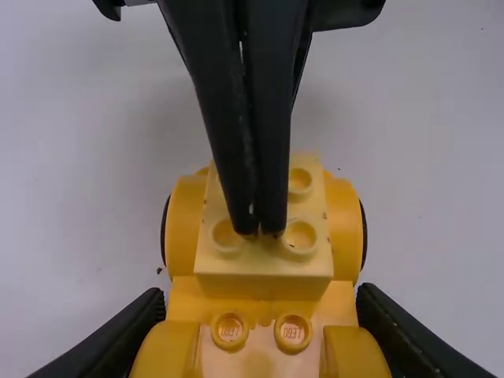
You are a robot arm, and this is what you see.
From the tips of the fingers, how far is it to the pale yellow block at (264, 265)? Roughly 3.2 cm.
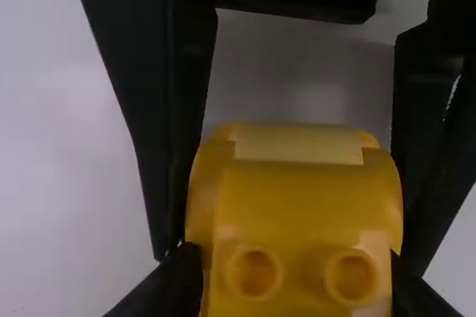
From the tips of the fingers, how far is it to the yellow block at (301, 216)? Roughly 2.8 cm.
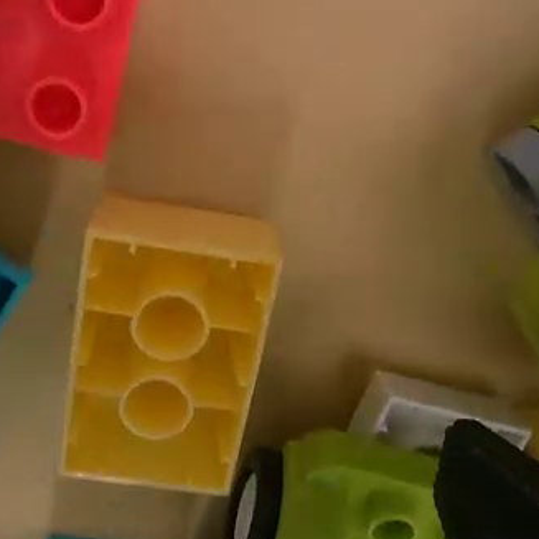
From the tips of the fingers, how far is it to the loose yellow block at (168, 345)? Roughly 2.3 cm.
